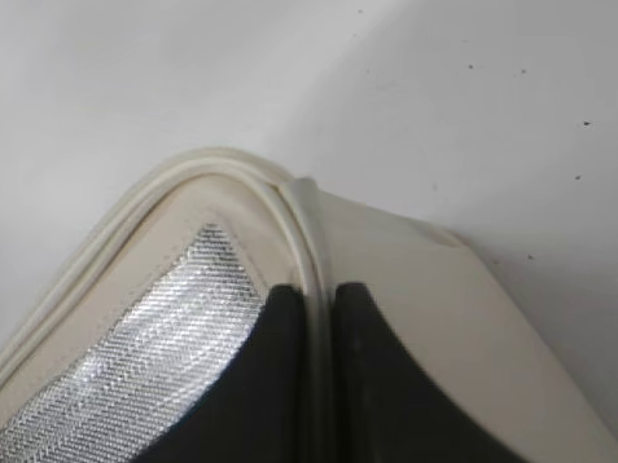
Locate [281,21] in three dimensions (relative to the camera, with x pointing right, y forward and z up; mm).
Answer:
(-11, 249, 84)

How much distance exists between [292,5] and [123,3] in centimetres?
10.3

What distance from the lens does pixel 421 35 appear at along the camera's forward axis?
0.214m

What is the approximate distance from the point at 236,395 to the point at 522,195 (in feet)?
0.436

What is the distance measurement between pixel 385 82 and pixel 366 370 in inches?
5.99

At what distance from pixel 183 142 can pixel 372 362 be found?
0.662 ft

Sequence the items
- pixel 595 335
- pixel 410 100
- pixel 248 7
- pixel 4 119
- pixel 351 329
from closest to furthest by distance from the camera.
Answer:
pixel 351 329 → pixel 595 335 → pixel 410 100 → pixel 248 7 → pixel 4 119

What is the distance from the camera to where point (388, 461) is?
0.067 m

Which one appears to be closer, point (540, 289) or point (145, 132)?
point (540, 289)

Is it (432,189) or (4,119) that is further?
(4,119)

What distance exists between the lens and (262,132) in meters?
0.248

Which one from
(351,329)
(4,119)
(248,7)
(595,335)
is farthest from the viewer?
(4,119)

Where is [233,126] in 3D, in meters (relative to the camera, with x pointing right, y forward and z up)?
(-0.030, 0.256, 0.043)

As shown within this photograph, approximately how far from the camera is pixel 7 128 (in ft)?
1.136

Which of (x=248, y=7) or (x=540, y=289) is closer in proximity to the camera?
(x=540, y=289)

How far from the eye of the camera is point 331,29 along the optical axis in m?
0.236

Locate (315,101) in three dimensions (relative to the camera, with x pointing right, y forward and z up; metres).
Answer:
(0.002, 0.235, 0.049)

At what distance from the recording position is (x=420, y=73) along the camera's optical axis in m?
0.212

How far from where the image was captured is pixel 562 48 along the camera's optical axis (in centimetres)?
18.7

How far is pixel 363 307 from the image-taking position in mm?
104

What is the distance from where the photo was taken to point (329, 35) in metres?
0.235

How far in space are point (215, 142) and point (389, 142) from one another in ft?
0.264

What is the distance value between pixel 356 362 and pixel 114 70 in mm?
253
